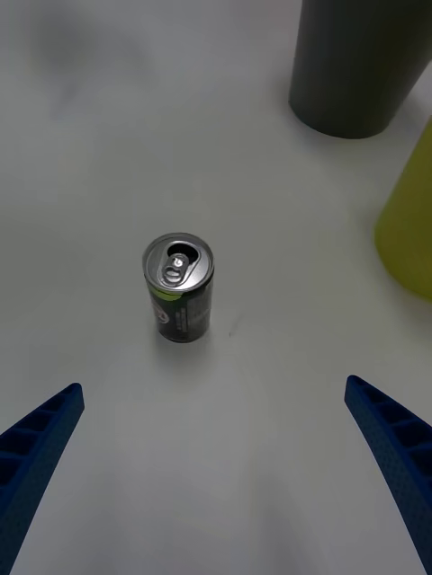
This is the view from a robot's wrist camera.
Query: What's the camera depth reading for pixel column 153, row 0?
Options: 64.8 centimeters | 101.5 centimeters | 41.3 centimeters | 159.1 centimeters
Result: 64.8 centimeters
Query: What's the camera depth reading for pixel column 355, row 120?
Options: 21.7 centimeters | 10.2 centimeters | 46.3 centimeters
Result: 46.3 centimeters
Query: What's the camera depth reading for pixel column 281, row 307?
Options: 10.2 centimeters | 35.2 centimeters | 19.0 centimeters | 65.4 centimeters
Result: 35.2 centimeters
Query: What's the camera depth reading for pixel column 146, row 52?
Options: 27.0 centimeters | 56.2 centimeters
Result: 56.2 centimeters
